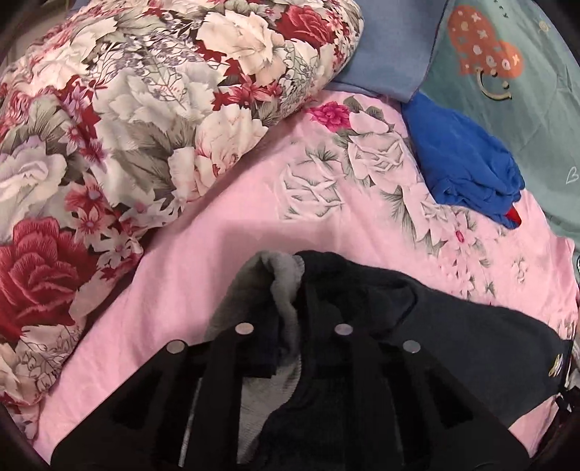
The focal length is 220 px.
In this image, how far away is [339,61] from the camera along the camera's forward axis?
198 mm

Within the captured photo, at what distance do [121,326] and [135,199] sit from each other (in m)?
0.079

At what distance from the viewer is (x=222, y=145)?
130mm

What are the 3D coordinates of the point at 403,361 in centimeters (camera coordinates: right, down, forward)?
(3.9, 4.5, 6.0)

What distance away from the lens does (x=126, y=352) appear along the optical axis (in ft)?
0.301

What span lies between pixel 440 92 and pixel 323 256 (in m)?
0.399

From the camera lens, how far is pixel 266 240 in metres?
0.150

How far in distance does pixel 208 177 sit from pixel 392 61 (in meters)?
0.306

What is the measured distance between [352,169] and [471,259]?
0.156 meters

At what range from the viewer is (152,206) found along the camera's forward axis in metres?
0.102

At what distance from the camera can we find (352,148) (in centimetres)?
20.8

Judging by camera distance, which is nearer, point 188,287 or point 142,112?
point 142,112

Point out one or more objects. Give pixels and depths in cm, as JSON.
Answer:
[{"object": "pants", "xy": [453, 337], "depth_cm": 12.6}, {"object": "pink bed sheet", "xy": [225, 261], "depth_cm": 13.8}]

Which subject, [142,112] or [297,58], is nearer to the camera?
[142,112]

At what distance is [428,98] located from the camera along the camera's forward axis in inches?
9.30

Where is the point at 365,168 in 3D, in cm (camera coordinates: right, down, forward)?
(7.2, -6.0, 19.8)

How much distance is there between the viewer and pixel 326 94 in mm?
269

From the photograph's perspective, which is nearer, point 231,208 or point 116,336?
point 116,336
